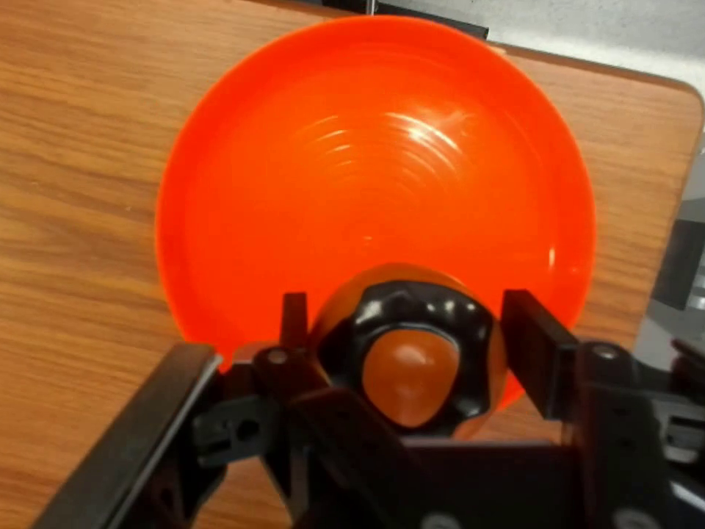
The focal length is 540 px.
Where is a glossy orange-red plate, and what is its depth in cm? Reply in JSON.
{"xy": [374, 151], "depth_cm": 24.2}
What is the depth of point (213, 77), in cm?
24.4
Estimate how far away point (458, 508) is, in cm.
7.4
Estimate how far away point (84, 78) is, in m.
0.249
